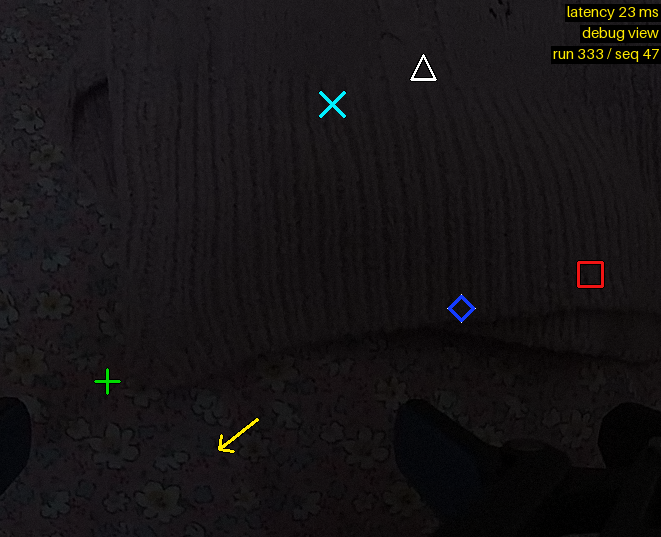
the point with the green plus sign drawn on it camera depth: 15.7 centimetres
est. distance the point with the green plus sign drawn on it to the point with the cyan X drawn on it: 9.4 centimetres
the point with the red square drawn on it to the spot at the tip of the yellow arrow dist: 11.3 centimetres
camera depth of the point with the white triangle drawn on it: 17.5 centimetres
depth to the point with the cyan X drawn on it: 16.4 centimetres
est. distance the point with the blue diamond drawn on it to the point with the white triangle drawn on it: 6.8 centimetres
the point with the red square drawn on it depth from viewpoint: 17.3 centimetres
